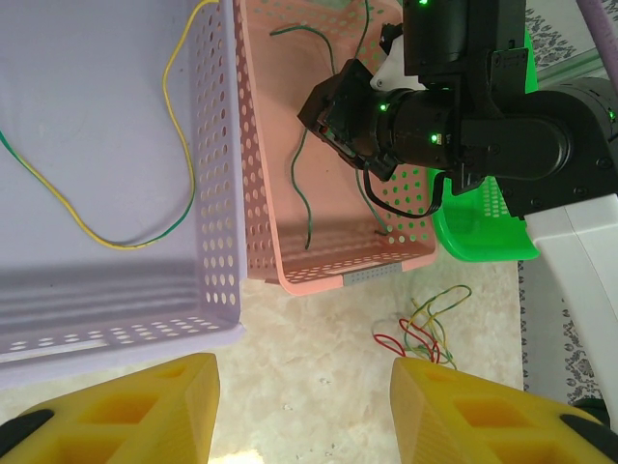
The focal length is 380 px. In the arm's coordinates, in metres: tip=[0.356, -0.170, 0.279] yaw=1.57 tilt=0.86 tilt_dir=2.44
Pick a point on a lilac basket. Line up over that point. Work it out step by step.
Lilac basket: at (217, 193)
Where the gripper would land: (108, 318)
Error right in the picture ≈ 0.065 m
Error up in the picture ≈ 0.102 m
Picture right, in the arm's axes = (cos(yaw), sin(yaw)) = (cos(1.57), sin(1.57)) = (0.001, 1.000)
Picture up, in the arm's axes = (-sin(yaw), cos(yaw)) = (-1.000, 0.001)
Move = error right · picture right + error up · picture up = 0.065 · (0.001, 1.000) + 0.102 · (-1.000, 0.001) = (-0.102, 0.065) m
Target = tip + move = (0.356, -0.170) + (-0.102, 0.065) = (0.254, -0.105) m
Distance to move = √((-0.102)² + 0.065²) = 0.121 m
Lined up before moving (within 0.02 m)? 0.121 ≥ 0.02, so no
